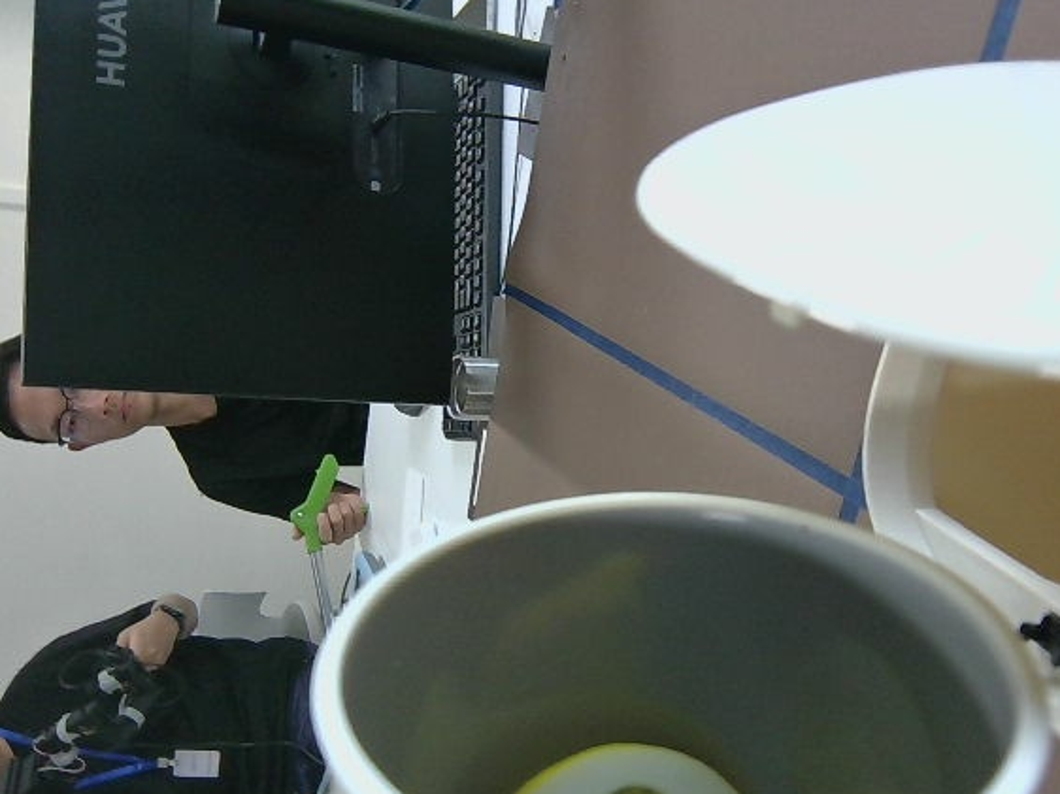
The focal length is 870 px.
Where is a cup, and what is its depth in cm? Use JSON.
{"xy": [774, 644], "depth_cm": 14.4}
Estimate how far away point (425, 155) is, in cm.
75.2
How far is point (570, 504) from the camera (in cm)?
15.2
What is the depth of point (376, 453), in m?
1.417
